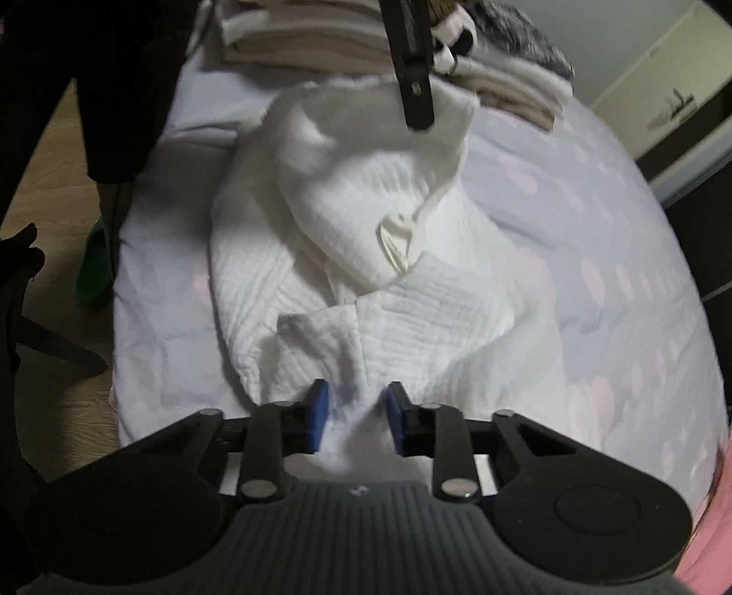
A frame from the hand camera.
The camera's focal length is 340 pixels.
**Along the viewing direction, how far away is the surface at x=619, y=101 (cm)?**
151 centimeters

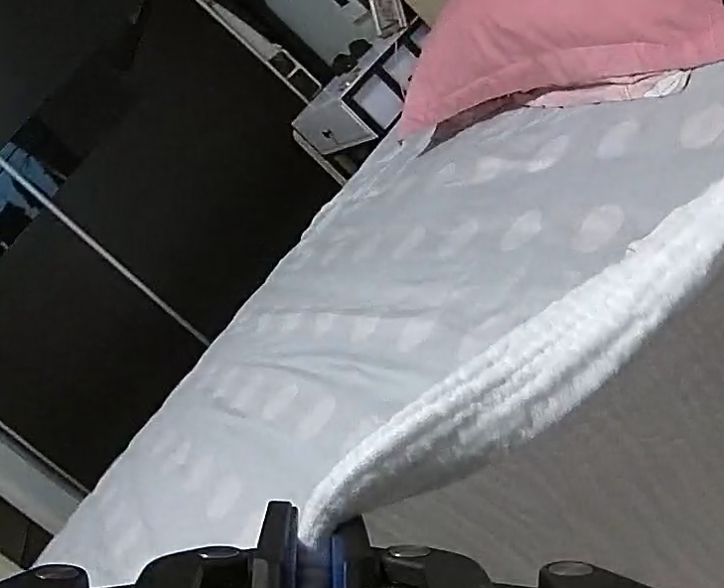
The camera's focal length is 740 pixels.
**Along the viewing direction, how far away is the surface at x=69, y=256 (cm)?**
212 centimeters

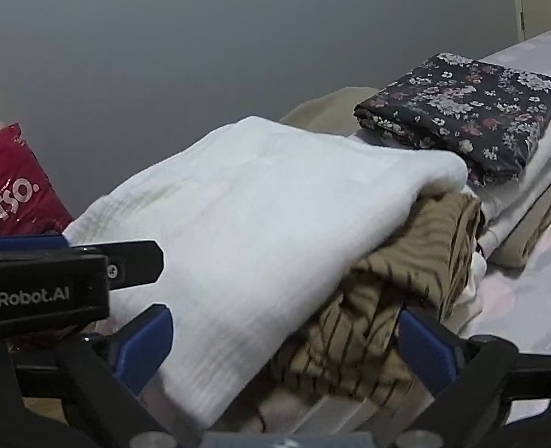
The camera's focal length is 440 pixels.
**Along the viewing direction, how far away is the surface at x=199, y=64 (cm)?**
149 centimeters

